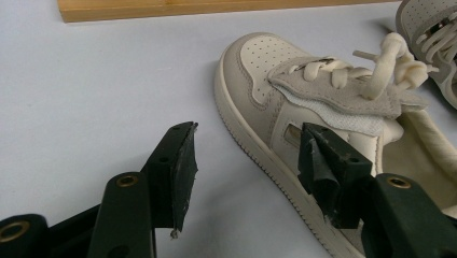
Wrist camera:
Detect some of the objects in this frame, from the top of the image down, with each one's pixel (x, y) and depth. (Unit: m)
- beige sneaker: [429, 27]; 0.222 m
- beige sneaker: [266, 86]; 0.128 m

